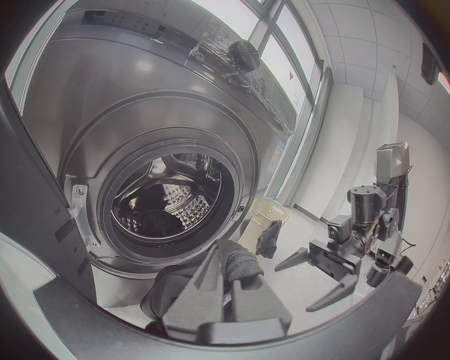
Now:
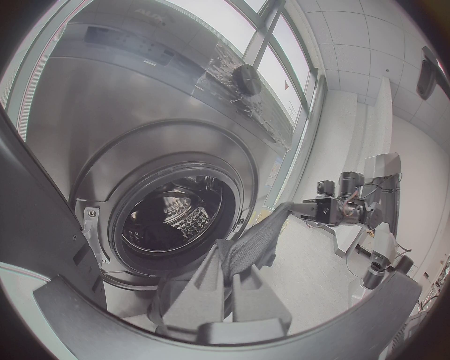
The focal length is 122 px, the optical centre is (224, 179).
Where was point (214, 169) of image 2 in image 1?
[210, 147]
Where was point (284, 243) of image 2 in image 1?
[286, 236]
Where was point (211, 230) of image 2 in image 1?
[209, 217]
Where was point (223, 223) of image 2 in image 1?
[222, 209]
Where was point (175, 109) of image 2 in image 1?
[167, 80]
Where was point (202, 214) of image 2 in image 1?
[201, 202]
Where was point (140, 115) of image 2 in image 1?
[131, 86]
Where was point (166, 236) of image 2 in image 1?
[164, 224]
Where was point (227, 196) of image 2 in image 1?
[227, 182]
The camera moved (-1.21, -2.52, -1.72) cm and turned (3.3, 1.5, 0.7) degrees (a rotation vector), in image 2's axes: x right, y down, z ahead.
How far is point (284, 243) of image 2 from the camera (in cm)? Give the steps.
Same point in image 1: (286, 236)
Lens distortion: too large to triangulate
Depth ≈ 117.2 cm
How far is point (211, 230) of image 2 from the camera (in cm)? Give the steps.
Same point in image 1: (209, 217)
Lens distortion: small
Corrected for the turn = (209, 217) rotated by (-3.3, -1.5, -0.7) degrees = (206, 225)
Disparity in x = 206 − 211 = -5 px, too small to triangulate
Depth ≈ 40.6 cm
